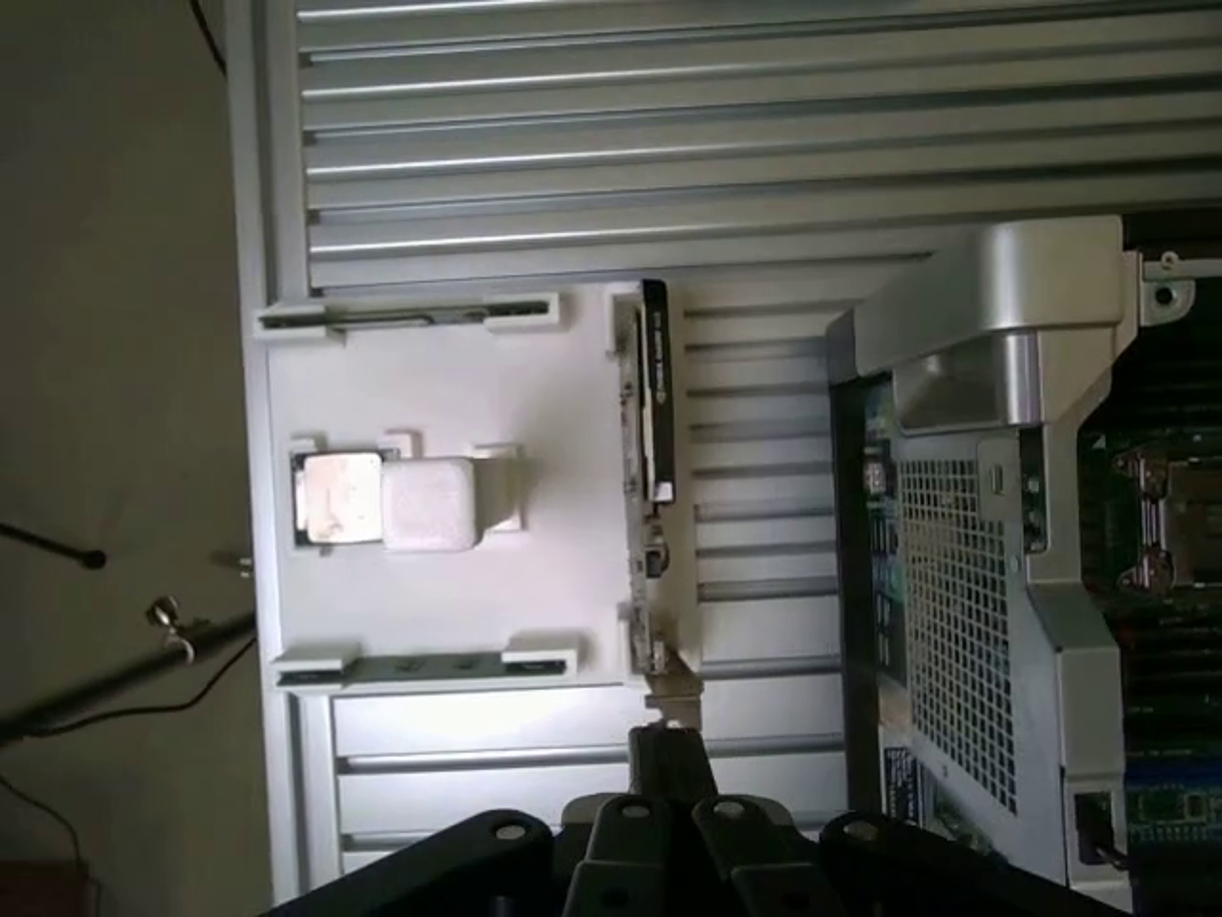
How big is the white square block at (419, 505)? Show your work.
Real size: about 2.9 cm
Edges: (382, 505), (476, 505)
Size in pixels = 476 - 382 = 94 px
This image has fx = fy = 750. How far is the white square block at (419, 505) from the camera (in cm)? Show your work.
Depth = focal length * real size / size in pixels = 750 * 2.9 / 94 = 23.1 cm
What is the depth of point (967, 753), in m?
0.264
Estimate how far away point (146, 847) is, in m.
1.275
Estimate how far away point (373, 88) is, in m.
0.382
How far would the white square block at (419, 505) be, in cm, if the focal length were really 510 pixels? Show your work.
Depth = focal length * real size / size in pixels = 510 * 2.9 / 94 = 15.7 cm
